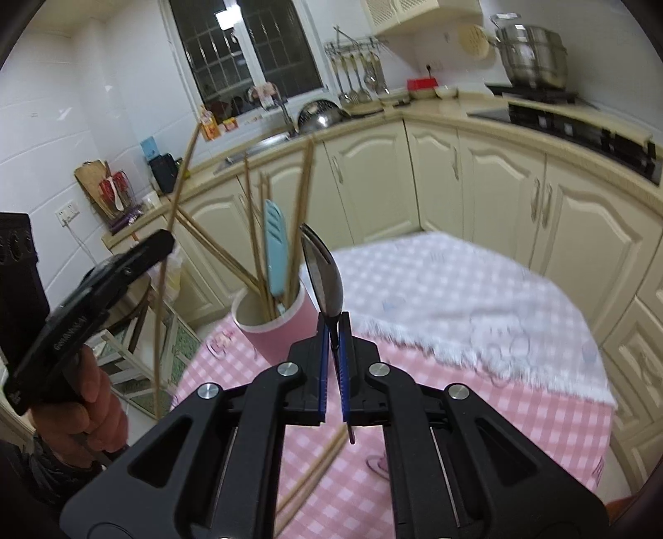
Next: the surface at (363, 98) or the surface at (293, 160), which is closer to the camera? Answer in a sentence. From the camera's viewpoint, the closer of the surface at (363, 98) and the surface at (293, 160) is the surface at (293, 160).
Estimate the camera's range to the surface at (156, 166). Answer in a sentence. The photo places the surface at (156, 166) at a depth of 112.3 cm.
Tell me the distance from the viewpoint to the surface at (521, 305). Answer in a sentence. Looking through the camera, the surface at (521, 305) is about 25.6 cm away.
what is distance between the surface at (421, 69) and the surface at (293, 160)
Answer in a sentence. Between the surface at (421, 69) and the surface at (293, 160), the distance is 131.2 cm.
